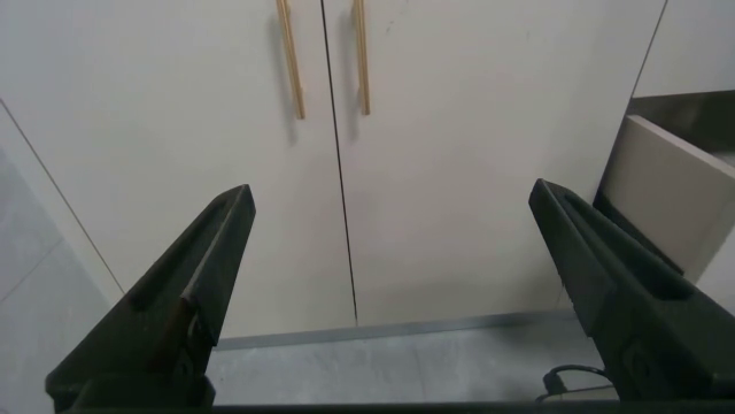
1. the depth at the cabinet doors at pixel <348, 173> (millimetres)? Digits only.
515
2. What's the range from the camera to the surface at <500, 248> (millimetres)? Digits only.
620
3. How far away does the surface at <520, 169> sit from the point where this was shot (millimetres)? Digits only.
531
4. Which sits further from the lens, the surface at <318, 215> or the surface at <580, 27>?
surface at <318, 215>
